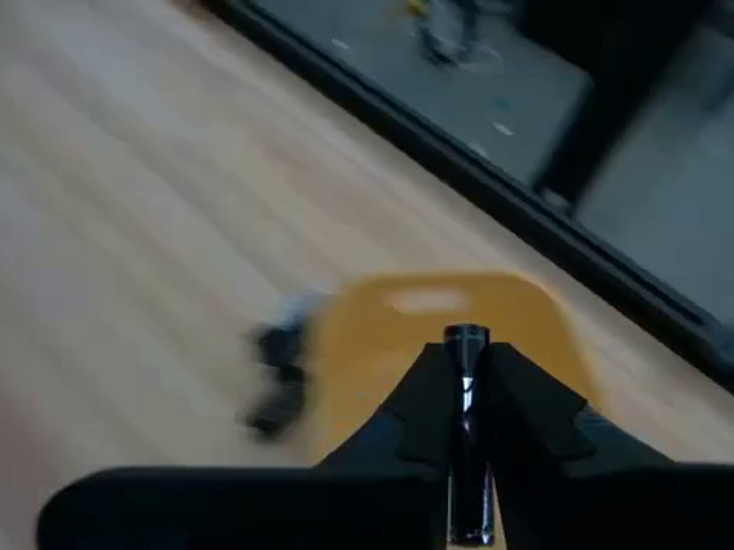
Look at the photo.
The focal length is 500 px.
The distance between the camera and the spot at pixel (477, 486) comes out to 8.9 centimeters.
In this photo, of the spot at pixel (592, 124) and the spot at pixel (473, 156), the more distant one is the spot at pixel (592, 124).
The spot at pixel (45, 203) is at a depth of 27.0 centimeters.
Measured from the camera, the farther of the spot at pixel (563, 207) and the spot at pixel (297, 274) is the spot at pixel (563, 207).
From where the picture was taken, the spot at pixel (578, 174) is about 118.5 centimeters away.
